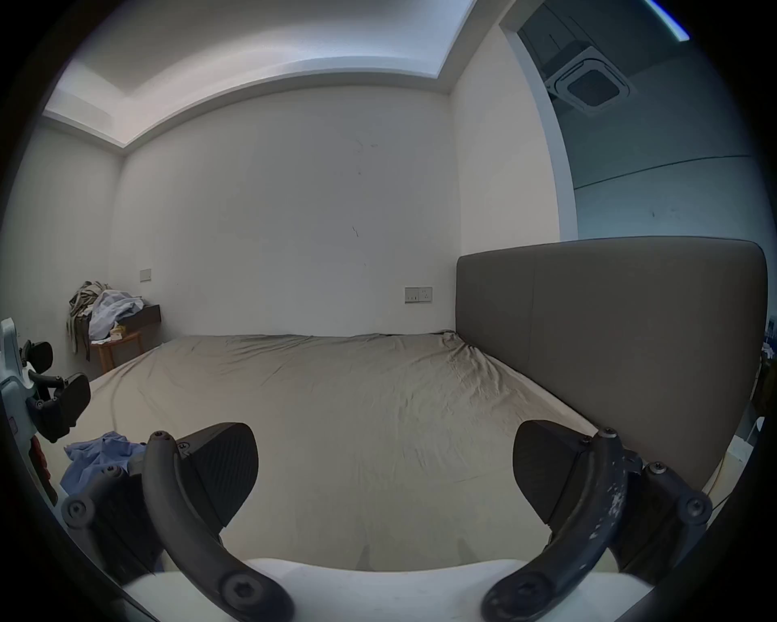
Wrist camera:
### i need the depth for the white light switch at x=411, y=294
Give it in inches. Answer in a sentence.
From the look of it, the white light switch at x=411, y=294 is 55.7 inches from the camera.

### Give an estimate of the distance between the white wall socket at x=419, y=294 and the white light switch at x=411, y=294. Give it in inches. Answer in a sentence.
The vector from the white wall socket at x=419, y=294 to the white light switch at x=411, y=294 has a length of 1.9 inches.

